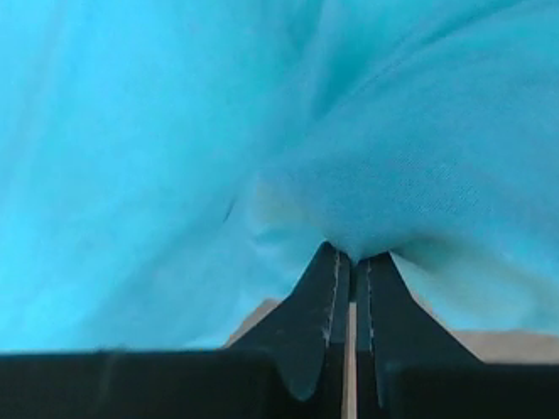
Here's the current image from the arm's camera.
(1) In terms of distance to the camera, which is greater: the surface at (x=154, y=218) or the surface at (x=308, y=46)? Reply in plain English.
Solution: Looks like the surface at (x=154, y=218).
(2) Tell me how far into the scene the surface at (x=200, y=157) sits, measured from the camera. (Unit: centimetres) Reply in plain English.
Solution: The surface at (x=200, y=157) sits about 29 cm away.
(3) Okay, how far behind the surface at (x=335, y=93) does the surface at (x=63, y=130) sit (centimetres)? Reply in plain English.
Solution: by 4 cm
